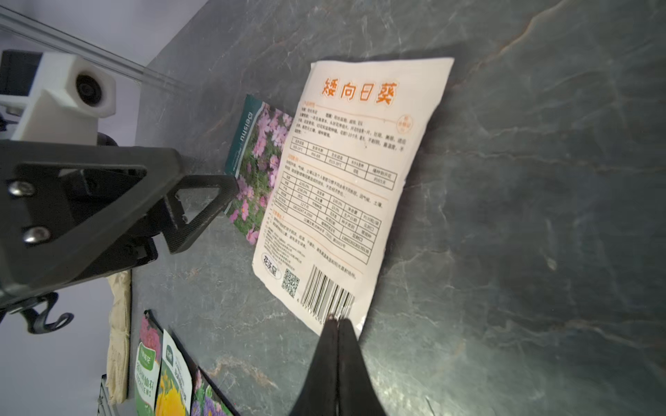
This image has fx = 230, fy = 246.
1. left or right of the jaws: the packet @ [366, 106]
right
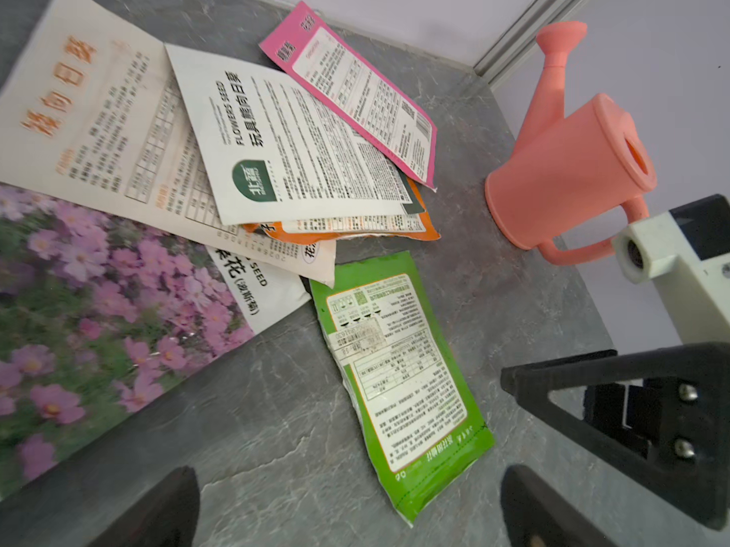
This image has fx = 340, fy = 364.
2. left or right of the jaws: the green packet @ [427, 434]
right
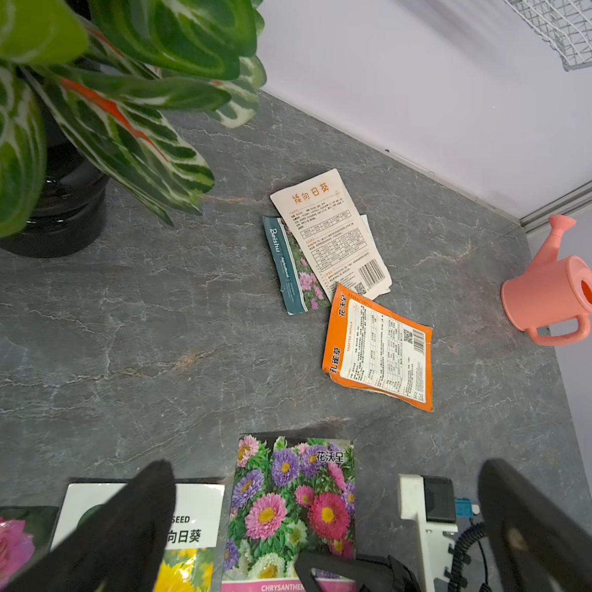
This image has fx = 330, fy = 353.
3. left or right of the jaws: the orange packet @ [376, 356]
right
